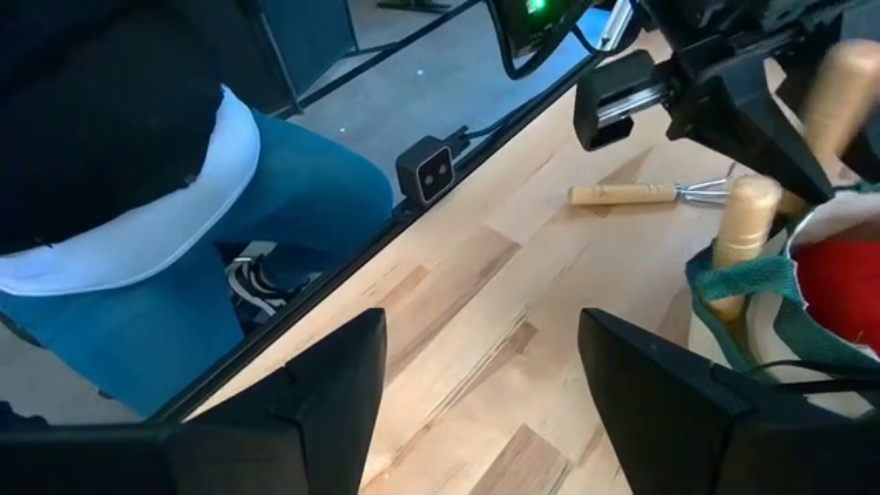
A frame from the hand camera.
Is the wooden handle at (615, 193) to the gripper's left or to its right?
From what I can see, right.
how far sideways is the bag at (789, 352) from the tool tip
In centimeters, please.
13 centimeters to the right, roughly.
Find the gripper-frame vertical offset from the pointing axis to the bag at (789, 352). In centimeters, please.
The up/down move of the end effector in its own frame that lines it up with the bag at (789, 352) is 5 centimeters down.
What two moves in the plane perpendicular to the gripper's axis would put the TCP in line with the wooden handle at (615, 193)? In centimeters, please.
You'd move 14 centimeters to the right and 4 centimeters down.
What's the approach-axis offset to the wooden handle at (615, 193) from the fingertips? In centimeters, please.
I'd say 29 centimeters.
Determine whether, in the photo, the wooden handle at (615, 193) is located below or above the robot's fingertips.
In the photo, the wooden handle at (615, 193) is above the robot's fingertips.
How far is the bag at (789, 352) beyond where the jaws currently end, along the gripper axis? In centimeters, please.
I'd say 6 centimeters.
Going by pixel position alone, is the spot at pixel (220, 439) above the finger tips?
No.
